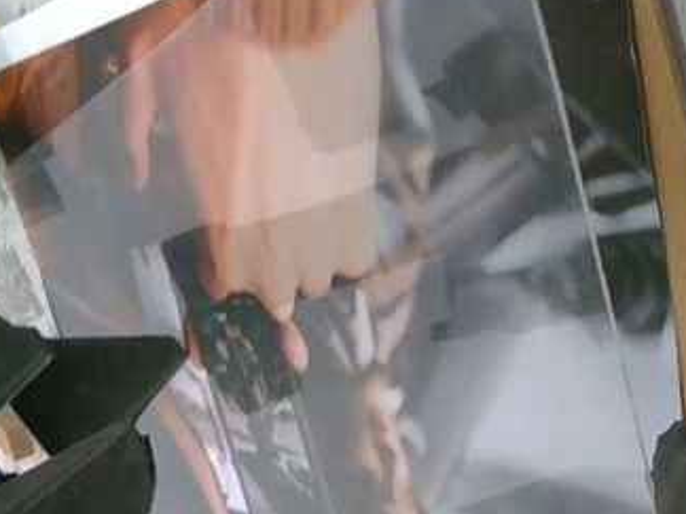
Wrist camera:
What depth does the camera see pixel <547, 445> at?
Approximately 8.4 in
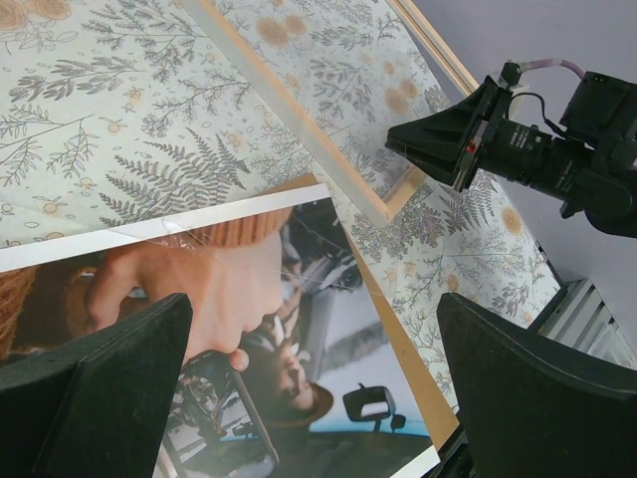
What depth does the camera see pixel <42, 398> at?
Approximately 2.7 in
